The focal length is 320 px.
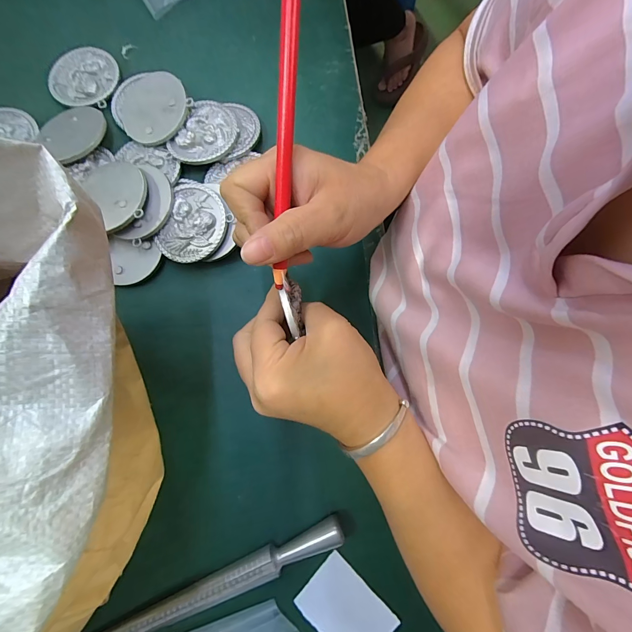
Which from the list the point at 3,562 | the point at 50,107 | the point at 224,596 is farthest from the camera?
the point at 50,107

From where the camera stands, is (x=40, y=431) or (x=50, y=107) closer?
(x=40, y=431)

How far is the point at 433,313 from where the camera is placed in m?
0.22

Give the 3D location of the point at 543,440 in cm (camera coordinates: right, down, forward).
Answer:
(9.6, 5.2, 13.7)

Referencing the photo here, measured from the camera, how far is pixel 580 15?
0.452 ft

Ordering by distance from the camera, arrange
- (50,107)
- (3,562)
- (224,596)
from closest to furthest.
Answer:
(3,562) < (224,596) < (50,107)

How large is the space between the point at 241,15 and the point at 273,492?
522mm

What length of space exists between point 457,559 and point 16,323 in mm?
248

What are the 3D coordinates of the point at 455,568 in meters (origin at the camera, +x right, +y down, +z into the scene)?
(0.081, 0.146, 0.188)

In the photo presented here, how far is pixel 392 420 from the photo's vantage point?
190mm

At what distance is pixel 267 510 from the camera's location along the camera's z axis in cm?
28.6

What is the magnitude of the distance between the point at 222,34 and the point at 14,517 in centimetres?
47.9

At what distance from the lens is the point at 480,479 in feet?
0.56

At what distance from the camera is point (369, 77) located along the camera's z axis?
1088 millimetres

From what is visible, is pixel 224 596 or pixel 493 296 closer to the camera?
pixel 493 296

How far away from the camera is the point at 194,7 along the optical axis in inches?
14.90

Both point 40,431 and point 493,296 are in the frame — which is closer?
point 40,431

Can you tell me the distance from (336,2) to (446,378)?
47.2cm

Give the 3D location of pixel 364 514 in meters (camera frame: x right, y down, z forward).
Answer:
(0.043, 0.176, 0.288)

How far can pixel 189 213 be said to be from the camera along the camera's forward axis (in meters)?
0.31

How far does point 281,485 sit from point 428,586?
0.14 meters

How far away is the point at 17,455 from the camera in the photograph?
121 mm

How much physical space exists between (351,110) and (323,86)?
4.4 centimetres
